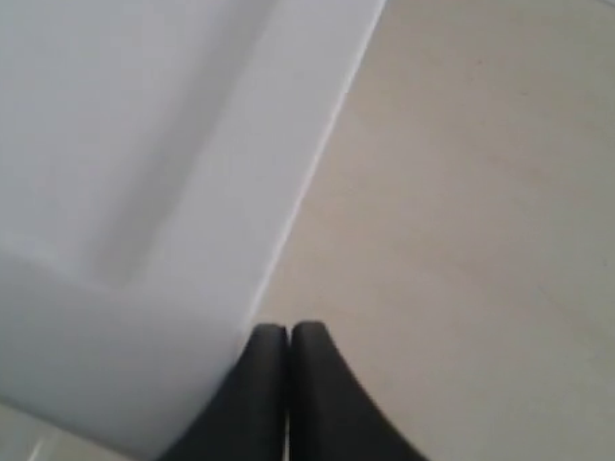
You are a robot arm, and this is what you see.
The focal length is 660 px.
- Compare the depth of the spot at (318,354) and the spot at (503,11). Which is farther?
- The spot at (503,11).
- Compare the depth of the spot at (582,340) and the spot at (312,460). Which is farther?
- The spot at (582,340).
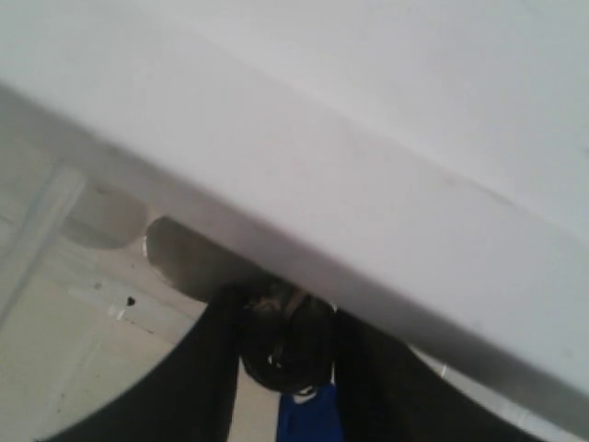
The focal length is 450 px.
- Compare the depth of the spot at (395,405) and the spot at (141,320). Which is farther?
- The spot at (141,320).
